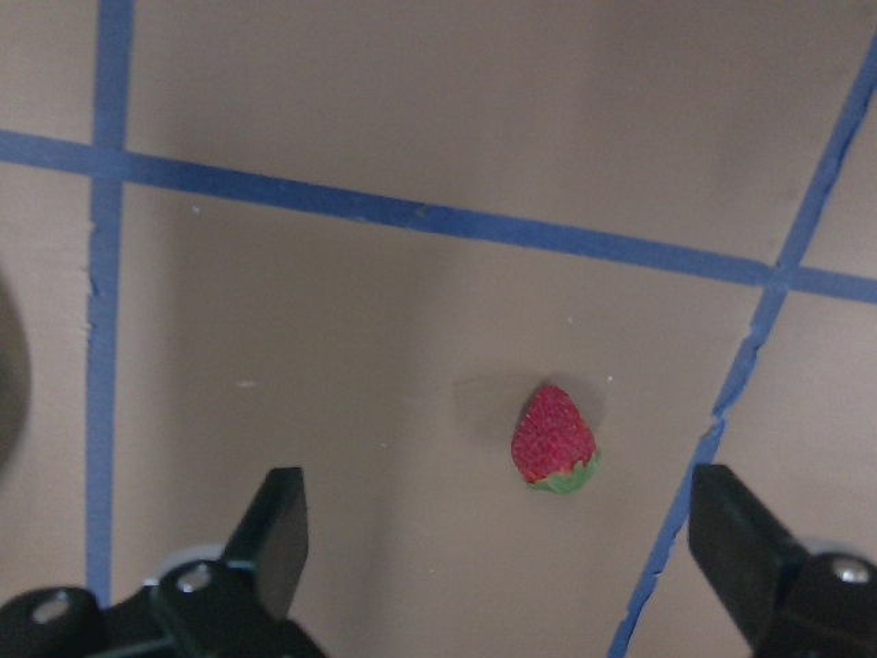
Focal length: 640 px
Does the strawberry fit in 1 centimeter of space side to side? no
